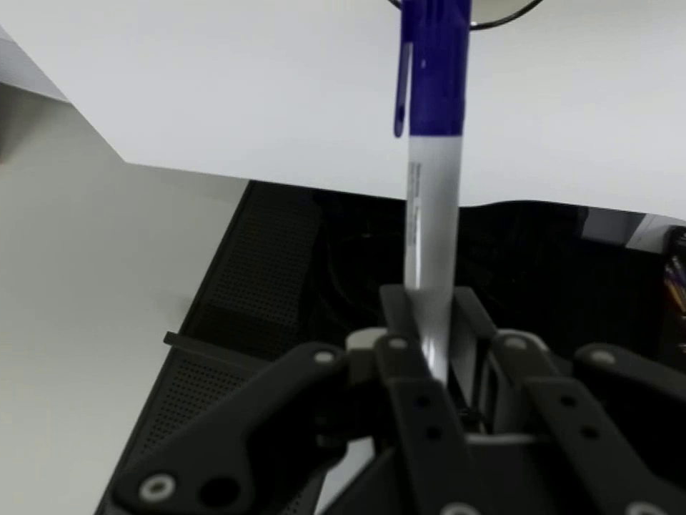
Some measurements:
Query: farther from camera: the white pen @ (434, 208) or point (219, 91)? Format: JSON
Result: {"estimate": "point (219, 91)"}
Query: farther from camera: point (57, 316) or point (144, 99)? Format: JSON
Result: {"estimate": "point (57, 316)"}
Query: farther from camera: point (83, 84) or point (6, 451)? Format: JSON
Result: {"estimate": "point (6, 451)"}
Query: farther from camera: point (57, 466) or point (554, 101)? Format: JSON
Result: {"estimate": "point (57, 466)"}
